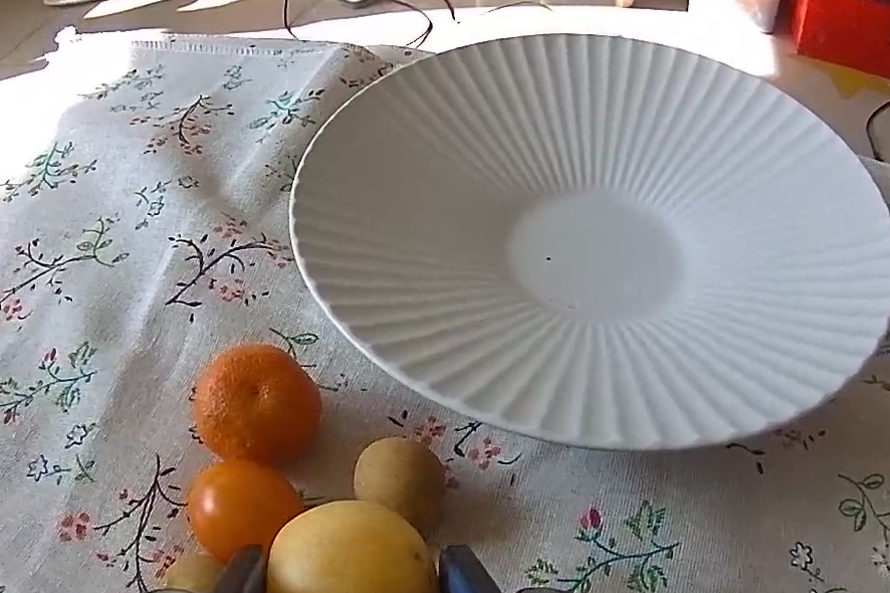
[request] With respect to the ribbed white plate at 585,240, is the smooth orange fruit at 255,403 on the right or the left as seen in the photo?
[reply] left
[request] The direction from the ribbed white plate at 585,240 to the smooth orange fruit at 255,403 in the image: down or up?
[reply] down
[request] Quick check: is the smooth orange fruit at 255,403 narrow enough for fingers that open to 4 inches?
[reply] yes
